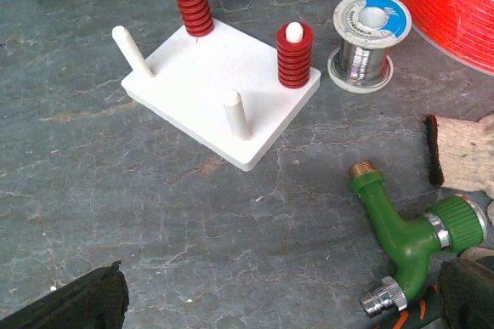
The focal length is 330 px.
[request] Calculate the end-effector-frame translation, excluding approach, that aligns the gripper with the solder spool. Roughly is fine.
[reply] Shift 8 centimeters to the right and 4 centimeters up.
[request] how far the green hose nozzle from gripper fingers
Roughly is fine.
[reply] 17 centimeters, roughly.
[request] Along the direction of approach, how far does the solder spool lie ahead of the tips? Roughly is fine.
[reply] Roughly 21 centimeters ahead of the tips.
